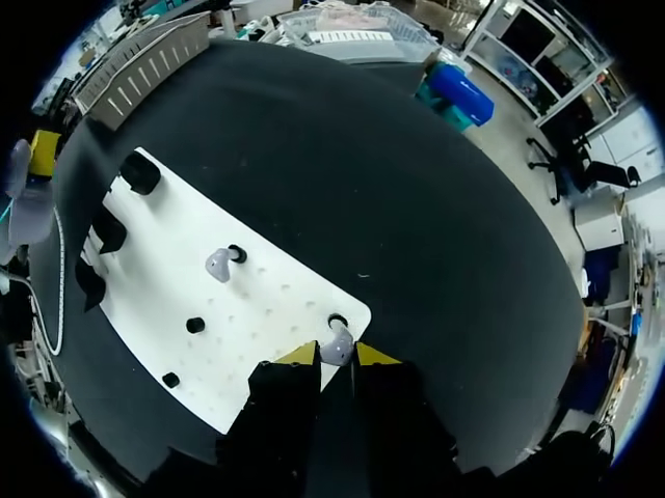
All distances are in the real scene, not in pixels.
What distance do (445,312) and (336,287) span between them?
0.306 feet

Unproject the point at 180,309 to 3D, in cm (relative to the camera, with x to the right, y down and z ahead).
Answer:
(-11.8, 3.7, 13.1)

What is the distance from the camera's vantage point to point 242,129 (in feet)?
0.54

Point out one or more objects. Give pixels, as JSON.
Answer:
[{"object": "lavender earbud", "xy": [335, 348]}]

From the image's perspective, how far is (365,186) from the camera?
0.17 meters

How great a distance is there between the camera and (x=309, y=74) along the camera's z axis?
18.2 centimetres

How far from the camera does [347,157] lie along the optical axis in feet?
0.55

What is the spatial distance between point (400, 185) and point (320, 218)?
2.89 inches

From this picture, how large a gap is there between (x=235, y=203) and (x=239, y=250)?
4.7 centimetres

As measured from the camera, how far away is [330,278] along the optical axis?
0.508 feet

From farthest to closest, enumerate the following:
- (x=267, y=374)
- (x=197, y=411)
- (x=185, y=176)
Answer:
(x=185, y=176) > (x=197, y=411) > (x=267, y=374)

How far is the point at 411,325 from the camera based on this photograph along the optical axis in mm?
156

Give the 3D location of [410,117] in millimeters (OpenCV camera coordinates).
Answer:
(77, -149, 184)

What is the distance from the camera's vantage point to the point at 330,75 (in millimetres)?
184

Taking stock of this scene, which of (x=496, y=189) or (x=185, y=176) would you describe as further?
(x=496, y=189)

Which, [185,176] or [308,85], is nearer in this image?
[185,176]

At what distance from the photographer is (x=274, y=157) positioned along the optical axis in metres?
0.16

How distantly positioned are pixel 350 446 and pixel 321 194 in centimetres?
21.3
